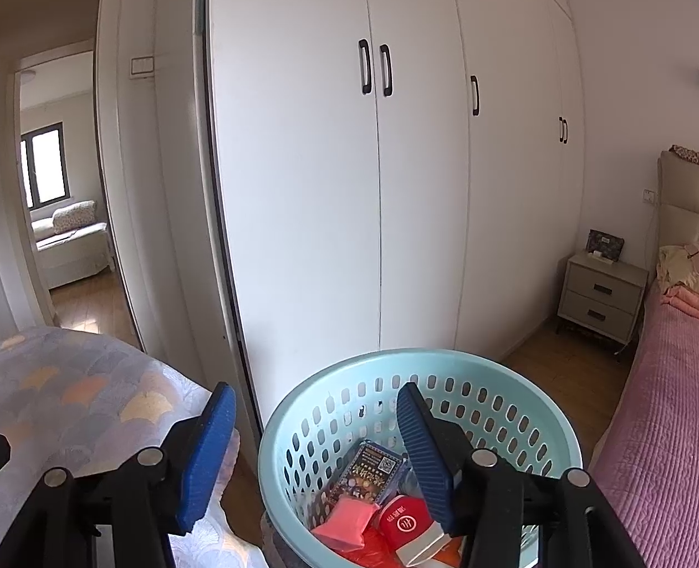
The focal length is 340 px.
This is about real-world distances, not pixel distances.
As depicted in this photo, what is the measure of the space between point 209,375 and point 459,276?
89.1cm

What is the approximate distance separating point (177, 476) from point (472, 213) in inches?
41.30

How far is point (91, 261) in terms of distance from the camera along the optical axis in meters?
2.939

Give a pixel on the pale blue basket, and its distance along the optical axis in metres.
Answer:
(314, 420), 0.319 metres

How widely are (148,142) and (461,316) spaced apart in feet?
3.843

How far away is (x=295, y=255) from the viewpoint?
63.7 cm

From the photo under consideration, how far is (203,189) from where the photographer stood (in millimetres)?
534

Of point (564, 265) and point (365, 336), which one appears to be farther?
point (564, 265)

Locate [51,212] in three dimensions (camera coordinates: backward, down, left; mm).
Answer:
(-3405, -1133, 4168)

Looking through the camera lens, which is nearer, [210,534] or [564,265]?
[210,534]

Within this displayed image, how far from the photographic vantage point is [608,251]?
1.615m

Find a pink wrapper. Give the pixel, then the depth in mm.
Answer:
[347, 517], 292 mm

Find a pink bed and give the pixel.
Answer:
(680, 475)

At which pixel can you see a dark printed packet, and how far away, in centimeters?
[370, 472], 34.3 centimeters

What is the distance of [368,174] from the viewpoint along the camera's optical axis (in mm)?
700

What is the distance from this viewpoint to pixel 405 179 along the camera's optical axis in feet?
2.541

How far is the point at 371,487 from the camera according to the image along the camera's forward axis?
1.084ft

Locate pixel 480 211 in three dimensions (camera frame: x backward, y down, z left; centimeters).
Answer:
(-102.0, -23.4, -41.9)

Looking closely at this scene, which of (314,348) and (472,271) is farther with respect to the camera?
(472,271)

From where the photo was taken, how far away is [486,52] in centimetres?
85.5

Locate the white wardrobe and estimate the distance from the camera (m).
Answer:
[375,198], 0.731 m

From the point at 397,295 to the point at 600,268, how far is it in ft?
4.580
